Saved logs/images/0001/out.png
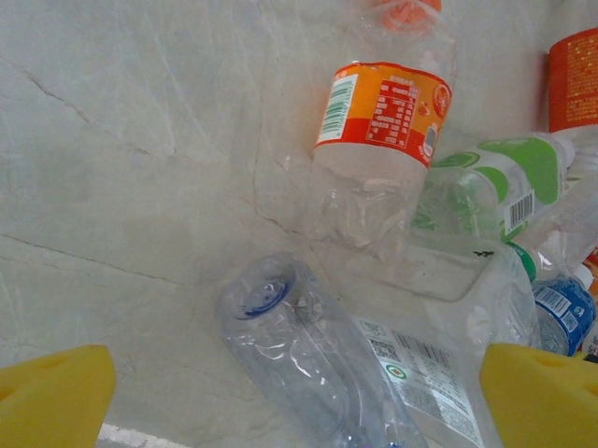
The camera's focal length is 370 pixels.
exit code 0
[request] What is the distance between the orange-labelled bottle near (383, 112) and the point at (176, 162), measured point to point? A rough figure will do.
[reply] Approximately 0.09 meters.
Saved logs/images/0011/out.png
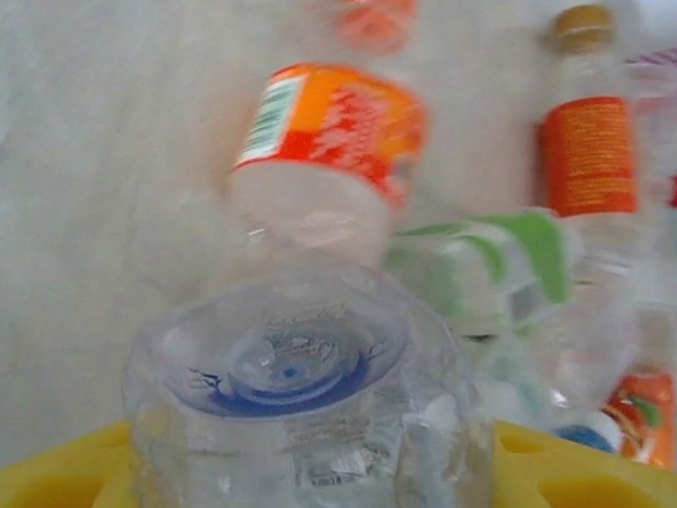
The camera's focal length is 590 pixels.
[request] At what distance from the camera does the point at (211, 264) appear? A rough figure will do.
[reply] Approximately 0.20 meters.
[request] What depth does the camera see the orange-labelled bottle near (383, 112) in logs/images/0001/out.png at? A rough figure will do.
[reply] Approximately 0.16 meters.
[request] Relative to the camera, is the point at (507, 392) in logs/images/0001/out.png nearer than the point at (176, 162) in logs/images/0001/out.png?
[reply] Yes.
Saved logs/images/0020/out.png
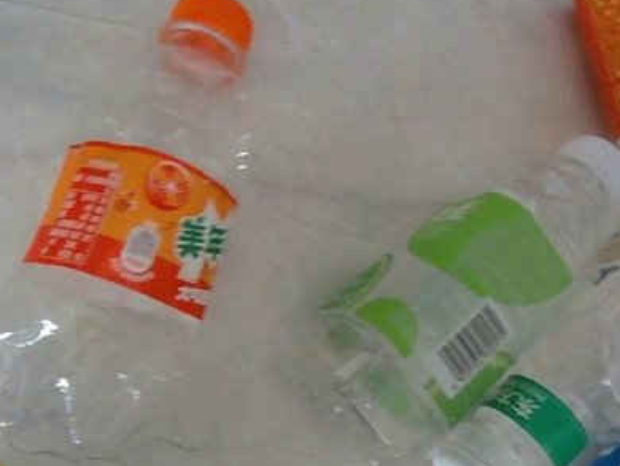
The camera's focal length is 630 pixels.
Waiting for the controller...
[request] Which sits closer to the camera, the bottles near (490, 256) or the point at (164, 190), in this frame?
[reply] The point at (164, 190).
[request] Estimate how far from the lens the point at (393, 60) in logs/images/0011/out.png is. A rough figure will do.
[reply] Approximately 0.28 meters.
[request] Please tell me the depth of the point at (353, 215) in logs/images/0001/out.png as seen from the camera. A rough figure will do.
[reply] Approximately 0.15 meters.
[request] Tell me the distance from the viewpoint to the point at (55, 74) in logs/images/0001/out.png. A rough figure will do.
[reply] Approximately 0.13 meters.
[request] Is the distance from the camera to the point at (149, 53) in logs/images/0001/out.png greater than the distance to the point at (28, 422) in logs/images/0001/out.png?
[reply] Yes.
